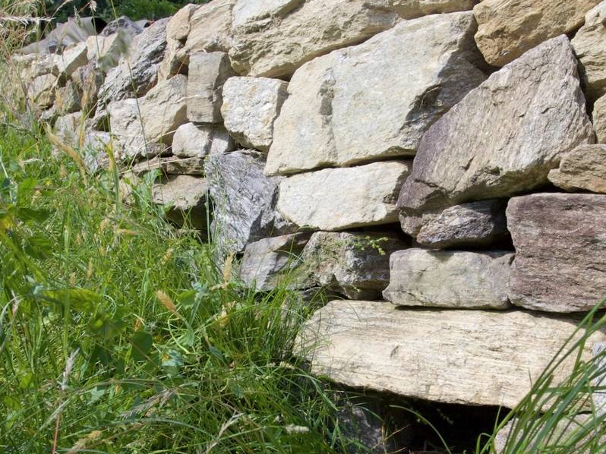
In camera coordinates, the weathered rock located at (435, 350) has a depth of one hundred seventy centimetres.
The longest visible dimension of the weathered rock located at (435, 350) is fifty-five centimetres.
